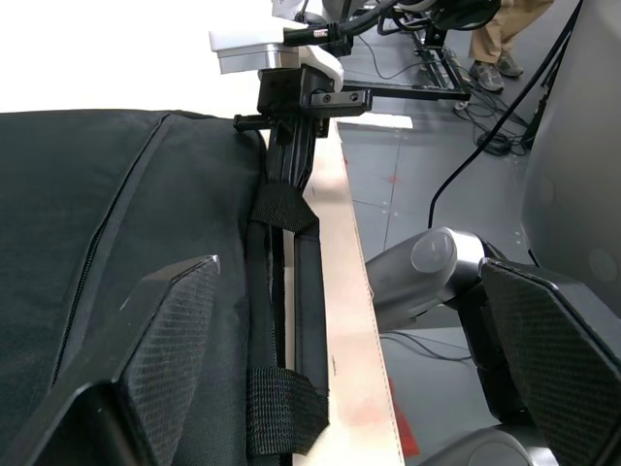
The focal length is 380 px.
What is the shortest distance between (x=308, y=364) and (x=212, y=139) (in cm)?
18.1

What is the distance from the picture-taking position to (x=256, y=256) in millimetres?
221

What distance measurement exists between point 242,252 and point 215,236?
19mm

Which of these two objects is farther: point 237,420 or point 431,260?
point 431,260

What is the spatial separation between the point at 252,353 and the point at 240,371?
11 mm

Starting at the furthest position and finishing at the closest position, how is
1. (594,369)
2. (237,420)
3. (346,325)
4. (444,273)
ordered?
(444,273) > (346,325) > (237,420) > (594,369)

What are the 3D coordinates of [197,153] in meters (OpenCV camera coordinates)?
(-0.081, -0.053, 0.272)

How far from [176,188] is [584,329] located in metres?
0.23

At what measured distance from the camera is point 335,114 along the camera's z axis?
0.855ft

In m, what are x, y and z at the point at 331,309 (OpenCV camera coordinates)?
(0.012, 0.049, 0.236)

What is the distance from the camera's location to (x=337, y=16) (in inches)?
11.23

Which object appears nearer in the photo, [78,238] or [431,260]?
[78,238]

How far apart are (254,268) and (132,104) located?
26.2 cm

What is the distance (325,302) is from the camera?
0.24 metres

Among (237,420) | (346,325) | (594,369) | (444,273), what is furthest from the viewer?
(444,273)

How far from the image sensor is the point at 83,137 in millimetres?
285

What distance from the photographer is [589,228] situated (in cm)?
23.8

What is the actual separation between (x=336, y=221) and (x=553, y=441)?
21.4 cm

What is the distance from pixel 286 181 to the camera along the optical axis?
10.57 inches

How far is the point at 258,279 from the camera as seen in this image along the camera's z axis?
0.21 m

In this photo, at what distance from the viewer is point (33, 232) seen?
22.1cm

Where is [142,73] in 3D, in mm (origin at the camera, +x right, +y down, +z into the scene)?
(-187, -170, 420)

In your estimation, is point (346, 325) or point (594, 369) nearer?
point (594, 369)
